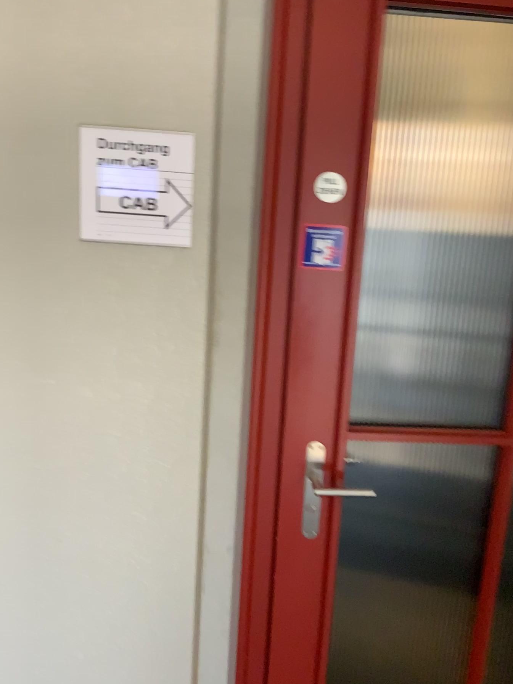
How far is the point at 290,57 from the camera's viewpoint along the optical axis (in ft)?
3.96

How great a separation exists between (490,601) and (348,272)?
0.87 metres

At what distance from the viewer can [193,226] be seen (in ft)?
3.91

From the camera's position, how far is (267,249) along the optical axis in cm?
128

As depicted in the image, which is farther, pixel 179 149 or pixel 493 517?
pixel 493 517

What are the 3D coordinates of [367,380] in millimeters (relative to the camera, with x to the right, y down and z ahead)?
(705, 246, 3882)

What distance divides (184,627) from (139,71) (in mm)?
1171

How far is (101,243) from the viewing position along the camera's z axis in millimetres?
1187

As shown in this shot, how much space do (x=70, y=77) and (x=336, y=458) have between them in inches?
37.4

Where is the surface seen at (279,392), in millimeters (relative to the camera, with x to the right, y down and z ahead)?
(50, 111, 1351)

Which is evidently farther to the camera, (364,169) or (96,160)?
(364,169)

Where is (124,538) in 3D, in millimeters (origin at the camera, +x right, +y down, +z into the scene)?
(-286, 426, 1330)

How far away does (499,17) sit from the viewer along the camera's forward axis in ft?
3.95

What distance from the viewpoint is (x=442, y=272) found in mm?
4278

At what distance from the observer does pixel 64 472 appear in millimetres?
1289

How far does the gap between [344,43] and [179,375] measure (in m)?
0.73

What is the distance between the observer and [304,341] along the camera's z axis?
132cm

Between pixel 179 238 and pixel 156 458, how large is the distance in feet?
1.53

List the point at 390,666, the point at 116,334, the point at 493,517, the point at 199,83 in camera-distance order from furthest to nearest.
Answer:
the point at 390,666 > the point at 493,517 > the point at 116,334 > the point at 199,83

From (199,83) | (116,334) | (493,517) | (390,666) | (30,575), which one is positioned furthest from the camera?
(390,666)

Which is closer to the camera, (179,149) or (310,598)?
(179,149)

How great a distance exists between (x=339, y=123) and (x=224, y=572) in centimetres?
98

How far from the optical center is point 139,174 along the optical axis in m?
1.16
